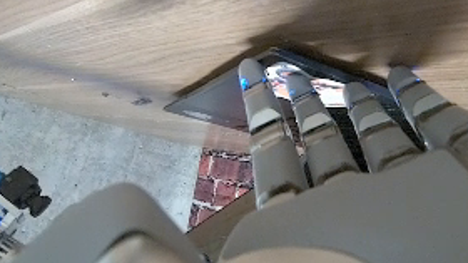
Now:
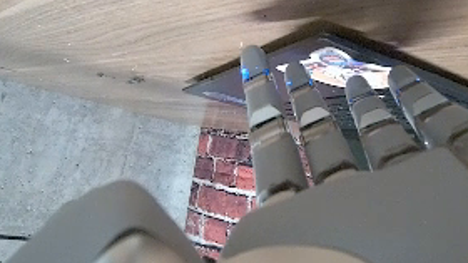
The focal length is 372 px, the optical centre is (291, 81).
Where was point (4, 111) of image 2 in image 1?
[4, 128]
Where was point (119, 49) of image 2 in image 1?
[129, 70]
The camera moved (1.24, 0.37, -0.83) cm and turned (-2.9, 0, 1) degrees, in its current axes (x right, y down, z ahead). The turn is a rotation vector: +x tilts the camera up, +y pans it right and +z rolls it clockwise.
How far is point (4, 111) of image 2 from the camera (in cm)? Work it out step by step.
Match in image 1: (4, 128)
Lens distortion: small
With the camera's turn undone = (4, 128) rotated by (2.9, 0, -1) degrees = (6, 114)
Shift in y = 114 - 111 = 3 px, too small to triangulate
Depth ≈ 85.4 cm
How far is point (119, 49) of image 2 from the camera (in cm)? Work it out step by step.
Match in image 1: (129, 70)
Lens distortion: small
With the camera's turn undone = (129, 70) rotated by (2.9, 0, -1) degrees = (128, 54)
Shift in x = 128 - 119 = 9 px, too small to triangulate
Depth ≈ 35.1 cm
